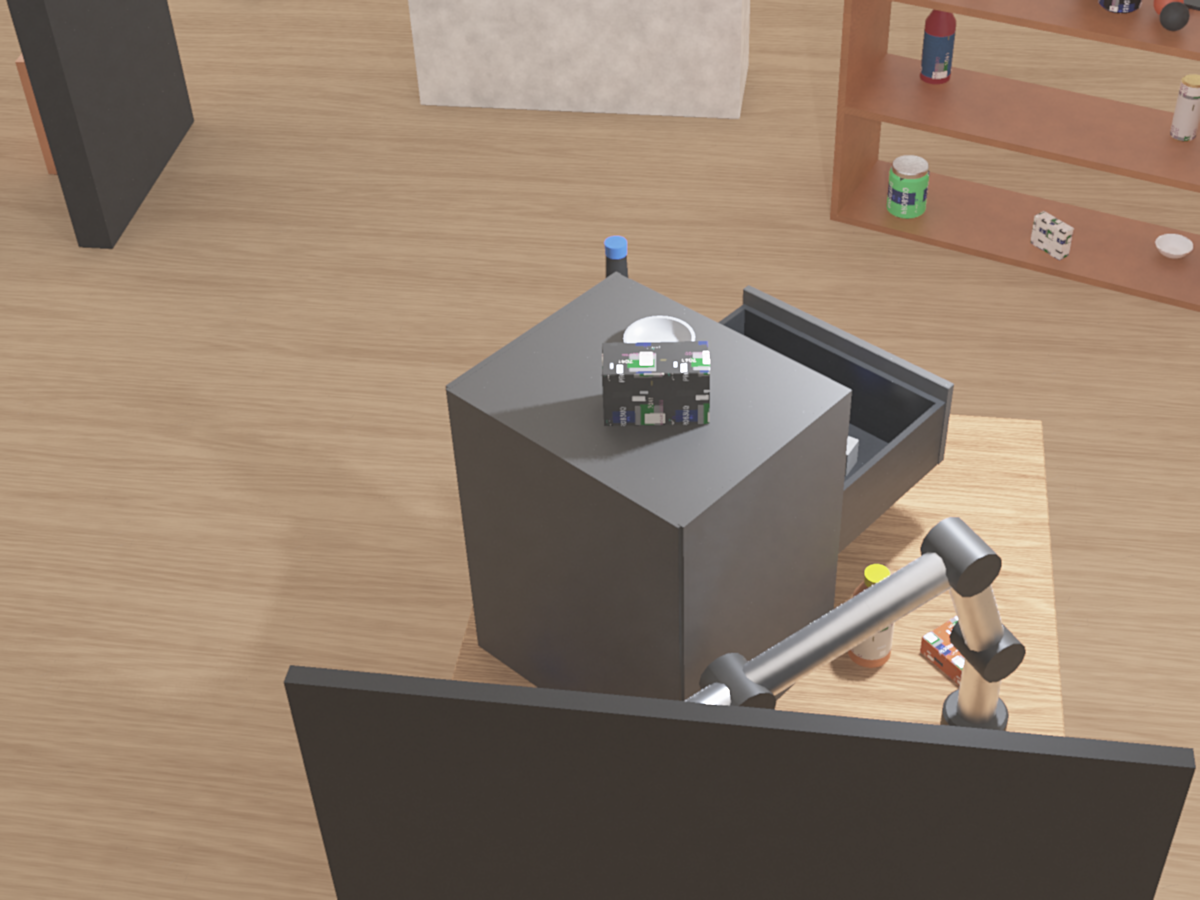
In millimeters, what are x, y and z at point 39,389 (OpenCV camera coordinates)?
(-1181, -128, 3510)

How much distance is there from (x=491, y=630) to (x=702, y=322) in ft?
1.551

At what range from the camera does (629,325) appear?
1.903 m

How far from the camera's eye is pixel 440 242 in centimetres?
386.6

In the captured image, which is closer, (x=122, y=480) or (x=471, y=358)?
(x=122, y=480)

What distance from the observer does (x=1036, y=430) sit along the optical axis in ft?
7.794

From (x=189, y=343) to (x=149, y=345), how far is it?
0.285 ft

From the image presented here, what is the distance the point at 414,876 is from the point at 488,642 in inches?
19.73

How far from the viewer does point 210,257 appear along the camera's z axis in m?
3.854

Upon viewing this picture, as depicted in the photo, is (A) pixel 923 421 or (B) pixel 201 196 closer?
(A) pixel 923 421

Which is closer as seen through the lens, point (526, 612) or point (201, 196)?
point (526, 612)

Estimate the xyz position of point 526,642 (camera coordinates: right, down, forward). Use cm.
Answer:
(-8.9, 23.2, 200.9)

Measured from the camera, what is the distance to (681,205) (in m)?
3.945

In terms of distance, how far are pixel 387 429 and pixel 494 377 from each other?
1563 millimetres

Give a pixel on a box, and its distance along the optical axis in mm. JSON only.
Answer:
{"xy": [656, 383], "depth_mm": 1732}

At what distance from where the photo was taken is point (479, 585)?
2.018 meters

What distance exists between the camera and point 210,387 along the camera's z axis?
3.494m

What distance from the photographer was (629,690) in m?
1.894
